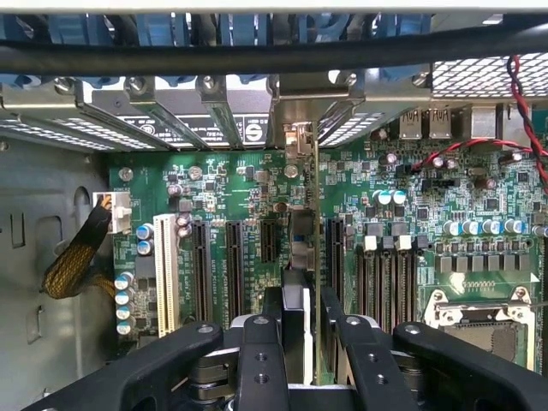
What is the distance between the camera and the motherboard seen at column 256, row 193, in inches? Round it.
It's roughly 8 in from the lens.

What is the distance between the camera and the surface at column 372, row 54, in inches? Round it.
It's roughly 3 in from the lens.

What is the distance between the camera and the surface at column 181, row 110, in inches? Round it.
It's roughly 4 in from the lens.

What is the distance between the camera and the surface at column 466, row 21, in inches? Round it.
It's roughly 3 in from the lens.

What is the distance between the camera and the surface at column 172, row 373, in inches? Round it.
It's roughly 3 in from the lens.

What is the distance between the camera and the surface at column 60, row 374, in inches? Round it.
It's roughly 6 in from the lens.

